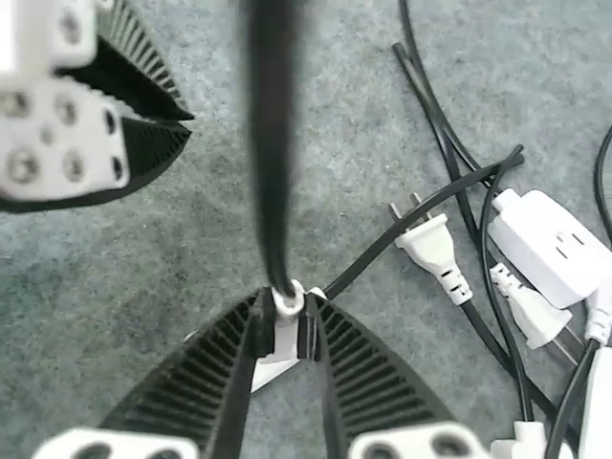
Euclidean distance the surface at (491, 122) to the loose two-prong plug seen at (429, 245): 85 mm
measured depth of the loose two-prong plug seen at (429, 245): 191 mm
estimated depth of the surface at (491, 122): 229 mm
true distance the surface at (57, 376) to the surface at (372, 85): 188 mm
more remote of the surface at (114, 367) and the surface at (493, 207): the surface at (493, 207)
viewer distance to the surface at (57, 376): 161 mm
viewer distance to the surface at (249, 183): 193 mm
3D dist the surface at (493, 207) to the surface at (249, 183): 119 mm
